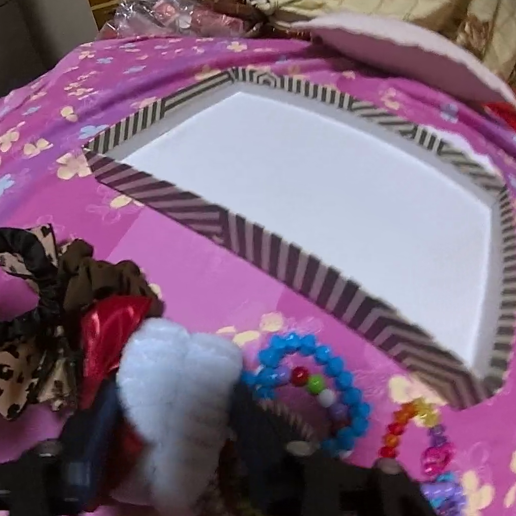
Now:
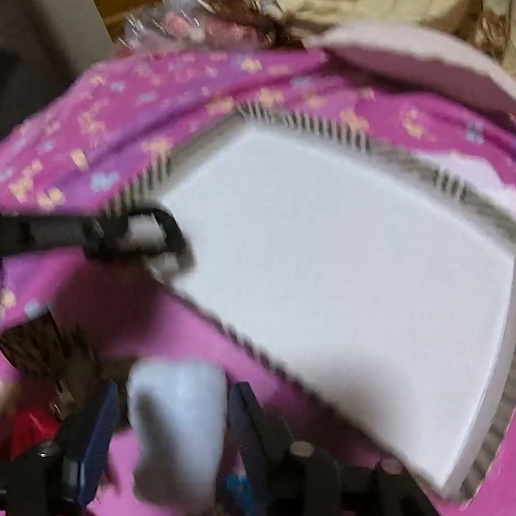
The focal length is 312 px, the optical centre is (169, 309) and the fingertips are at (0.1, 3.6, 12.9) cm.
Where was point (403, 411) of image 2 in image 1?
[410, 316]
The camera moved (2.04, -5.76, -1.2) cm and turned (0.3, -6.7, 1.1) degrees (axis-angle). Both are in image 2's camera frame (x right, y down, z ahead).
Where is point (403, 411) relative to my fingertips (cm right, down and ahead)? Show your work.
Match in image 1: (410, 316)
Lens distortion: too large to triangulate
Depth ≈ 14.0 cm
Right of the camera ≈ 14.0 cm
Down from the camera ≈ 6.1 cm
Offset = (right, down, depth) − fingertips = (14.0, 6.1, 14.0) − (0.1, 3.6, 12.9) = (13.9, 2.5, 1.1) cm
Would the fingertips close on that exact spot? no
